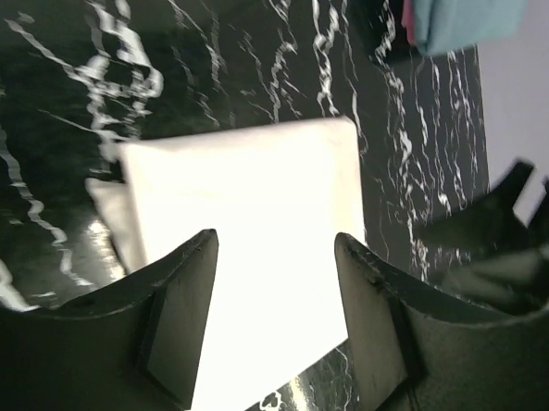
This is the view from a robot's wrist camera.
remaining TCP advance to the blue cloth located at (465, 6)?
Answer:
0.36 m
From the jaws, how far left or right is the blue cloth?
Answer:
0.22 m right
